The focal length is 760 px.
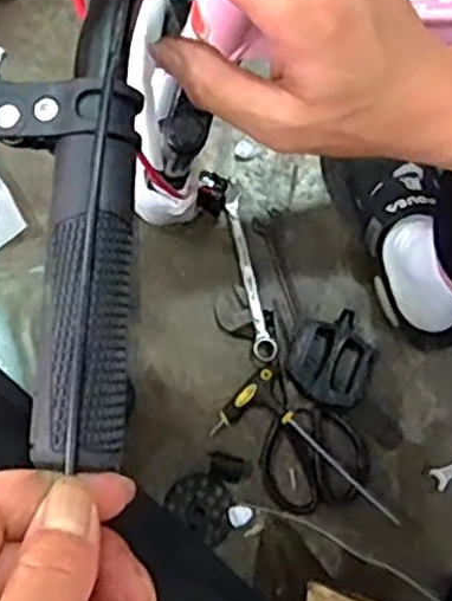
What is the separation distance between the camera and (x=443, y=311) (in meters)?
0.789

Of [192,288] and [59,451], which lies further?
[192,288]

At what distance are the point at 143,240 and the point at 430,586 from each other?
1.562 feet

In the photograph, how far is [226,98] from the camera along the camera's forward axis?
30.6cm

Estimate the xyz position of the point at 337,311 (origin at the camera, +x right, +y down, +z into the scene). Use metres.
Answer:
(0.127, 0.010, 0.898)

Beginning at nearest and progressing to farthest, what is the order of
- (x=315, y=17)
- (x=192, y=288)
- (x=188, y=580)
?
(x=315, y=17)
(x=188, y=580)
(x=192, y=288)

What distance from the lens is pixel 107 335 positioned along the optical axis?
0.264 meters

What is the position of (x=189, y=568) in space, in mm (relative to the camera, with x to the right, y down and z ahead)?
(-27, 186, 574)

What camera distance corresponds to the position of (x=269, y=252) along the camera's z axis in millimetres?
897

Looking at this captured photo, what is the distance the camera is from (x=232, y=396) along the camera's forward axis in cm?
89.0

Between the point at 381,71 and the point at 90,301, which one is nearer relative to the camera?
the point at 90,301

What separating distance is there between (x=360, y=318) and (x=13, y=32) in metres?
0.536

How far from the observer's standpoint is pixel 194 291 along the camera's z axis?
2.868 ft

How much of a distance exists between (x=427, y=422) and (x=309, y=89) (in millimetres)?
659

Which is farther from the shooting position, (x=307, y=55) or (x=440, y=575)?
(x=440, y=575)

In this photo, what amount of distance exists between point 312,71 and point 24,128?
112 mm

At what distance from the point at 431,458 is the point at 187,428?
0.878ft

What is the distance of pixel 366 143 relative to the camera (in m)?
0.317

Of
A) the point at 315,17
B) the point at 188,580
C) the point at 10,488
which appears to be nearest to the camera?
the point at 10,488

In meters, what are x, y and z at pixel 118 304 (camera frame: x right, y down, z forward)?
(-0.038, 0.001, 0.269)

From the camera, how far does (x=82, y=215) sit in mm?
263

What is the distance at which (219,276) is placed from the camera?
0.881 metres

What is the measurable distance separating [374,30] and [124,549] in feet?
0.684
